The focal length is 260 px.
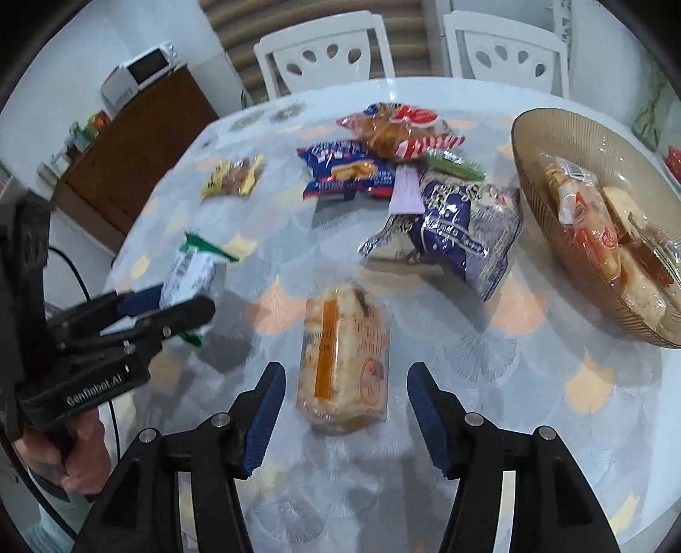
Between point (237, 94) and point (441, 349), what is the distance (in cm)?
209.9

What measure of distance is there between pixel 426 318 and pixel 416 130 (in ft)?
0.559

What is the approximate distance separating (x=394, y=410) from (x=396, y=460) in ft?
0.114

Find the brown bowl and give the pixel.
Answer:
(528, 170)

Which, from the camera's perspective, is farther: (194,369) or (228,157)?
(228,157)

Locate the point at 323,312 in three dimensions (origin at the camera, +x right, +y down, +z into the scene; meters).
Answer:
(-0.010, 0.007, 0.146)

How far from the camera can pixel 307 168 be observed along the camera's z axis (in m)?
0.283

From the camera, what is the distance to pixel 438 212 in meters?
0.162

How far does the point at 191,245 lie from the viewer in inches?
6.73

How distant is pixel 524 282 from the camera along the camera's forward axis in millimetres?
170

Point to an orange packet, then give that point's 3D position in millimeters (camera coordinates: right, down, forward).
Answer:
(345, 357), at (2, 29, 134)

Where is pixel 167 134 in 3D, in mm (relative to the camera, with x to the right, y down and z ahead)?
(-996, -947, 1011)

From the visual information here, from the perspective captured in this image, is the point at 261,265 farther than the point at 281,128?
No

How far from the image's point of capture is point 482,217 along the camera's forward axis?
0.499 feet

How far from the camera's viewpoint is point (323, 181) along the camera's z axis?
22.1 centimetres

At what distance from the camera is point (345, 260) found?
0.218 metres

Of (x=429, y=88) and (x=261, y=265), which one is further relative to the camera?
(x=429, y=88)

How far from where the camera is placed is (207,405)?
0.192m

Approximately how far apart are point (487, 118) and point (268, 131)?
0.366m
